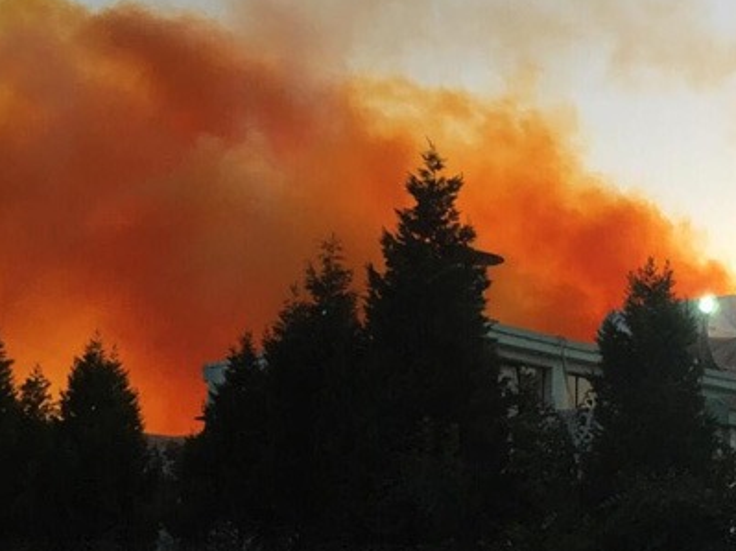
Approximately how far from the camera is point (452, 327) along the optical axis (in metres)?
26.3

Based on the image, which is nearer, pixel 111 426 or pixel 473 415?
pixel 473 415

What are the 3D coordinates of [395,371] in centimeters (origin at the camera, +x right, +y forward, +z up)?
(52, 2608, -176)

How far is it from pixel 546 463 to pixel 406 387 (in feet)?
15.1

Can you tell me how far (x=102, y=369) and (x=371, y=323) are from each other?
33.4 feet

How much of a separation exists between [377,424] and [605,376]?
16.9 ft

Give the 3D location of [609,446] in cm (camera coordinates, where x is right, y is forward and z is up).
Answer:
(359, 2081, -256)

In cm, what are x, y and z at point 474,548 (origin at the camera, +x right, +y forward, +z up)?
(175, 2307, -445)

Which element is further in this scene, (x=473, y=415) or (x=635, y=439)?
(x=473, y=415)

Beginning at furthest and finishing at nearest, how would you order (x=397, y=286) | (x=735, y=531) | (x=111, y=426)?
1. (x=111, y=426)
2. (x=397, y=286)
3. (x=735, y=531)

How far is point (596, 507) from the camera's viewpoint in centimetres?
2064

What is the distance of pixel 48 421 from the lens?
34719 mm

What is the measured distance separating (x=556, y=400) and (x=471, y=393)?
1294 cm

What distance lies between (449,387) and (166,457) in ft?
37.0

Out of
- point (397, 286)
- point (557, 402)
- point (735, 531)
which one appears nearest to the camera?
point (735, 531)

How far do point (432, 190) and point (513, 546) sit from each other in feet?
29.4

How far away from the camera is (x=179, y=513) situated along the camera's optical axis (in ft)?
94.0

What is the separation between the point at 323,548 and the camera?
2366cm

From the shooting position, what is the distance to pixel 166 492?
31.9m

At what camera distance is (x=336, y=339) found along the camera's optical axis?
90.8 feet

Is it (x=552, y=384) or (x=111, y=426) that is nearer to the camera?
(x=111, y=426)

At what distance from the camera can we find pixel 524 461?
71.6ft

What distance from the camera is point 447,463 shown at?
2332 centimetres
